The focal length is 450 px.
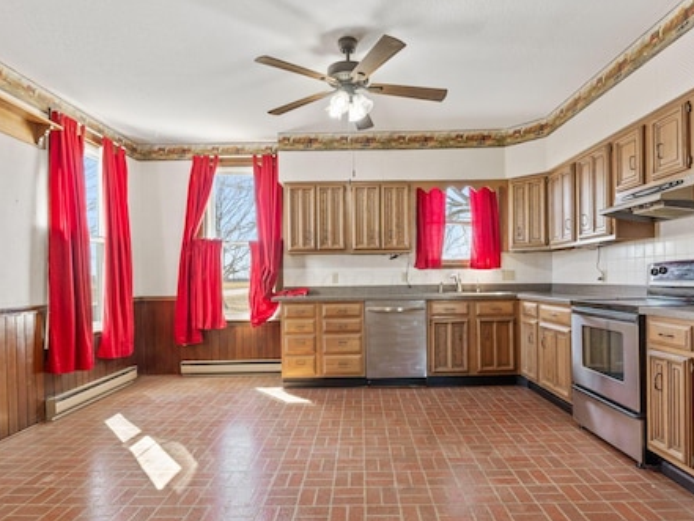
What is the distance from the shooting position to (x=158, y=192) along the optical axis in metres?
5.59

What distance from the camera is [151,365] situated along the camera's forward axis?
5395mm

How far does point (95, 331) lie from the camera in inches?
183

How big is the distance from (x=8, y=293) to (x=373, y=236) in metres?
3.29

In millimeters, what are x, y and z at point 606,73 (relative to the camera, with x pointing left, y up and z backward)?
(-2106, 1506, -3643)

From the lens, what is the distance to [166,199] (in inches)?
220

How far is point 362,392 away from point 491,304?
1597mm

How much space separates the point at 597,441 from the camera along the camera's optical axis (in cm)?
297

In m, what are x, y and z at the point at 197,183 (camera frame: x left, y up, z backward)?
(1.75, 0.89, -5.42)

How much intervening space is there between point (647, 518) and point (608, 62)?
10.6ft

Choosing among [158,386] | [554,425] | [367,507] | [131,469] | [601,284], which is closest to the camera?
[367,507]

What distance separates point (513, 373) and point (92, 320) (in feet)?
13.4

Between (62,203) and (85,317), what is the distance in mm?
989

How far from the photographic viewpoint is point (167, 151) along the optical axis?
18.3 feet

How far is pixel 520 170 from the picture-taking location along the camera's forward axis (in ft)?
16.3

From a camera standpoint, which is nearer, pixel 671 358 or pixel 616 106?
pixel 671 358

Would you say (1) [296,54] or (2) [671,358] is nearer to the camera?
(2) [671,358]

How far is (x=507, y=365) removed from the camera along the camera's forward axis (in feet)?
14.8

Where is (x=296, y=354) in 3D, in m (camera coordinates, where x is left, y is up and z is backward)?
(0.52, -1.00, -4.68)

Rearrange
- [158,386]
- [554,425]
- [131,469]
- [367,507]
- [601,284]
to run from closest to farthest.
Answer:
[367,507] < [131,469] < [554,425] < [601,284] < [158,386]

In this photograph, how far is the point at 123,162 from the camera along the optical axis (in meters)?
5.03

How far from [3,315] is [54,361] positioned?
543 millimetres

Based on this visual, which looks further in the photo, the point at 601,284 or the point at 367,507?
the point at 601,284
